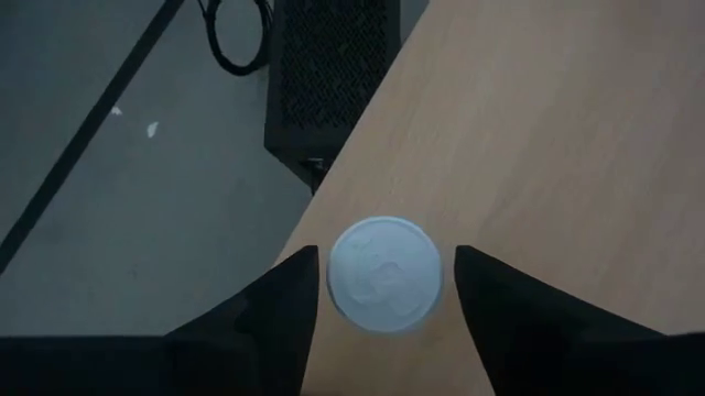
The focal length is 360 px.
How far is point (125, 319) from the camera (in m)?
1.229
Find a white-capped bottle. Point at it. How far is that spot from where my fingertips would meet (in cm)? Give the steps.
Where the fingertips would meet: pixel (388, 263), depth ≈ 11.0 cm
White-capped bottle: pixel (384, 274), depth ≈ 10.0 cm
Forward = object depth − fingertip depth = 10.0 − 11.0 = -1.0 cm
Right of the fingertips ≈ -0.2 cm
Down from the fingertips ≈ 0.2 cm
Straight-line distance = √(forward² + right² + down²) = √((-1.0)² + (-0.2)² + 0.2²) = 1.0 cm
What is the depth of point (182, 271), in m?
1.239
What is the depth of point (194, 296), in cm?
121.9
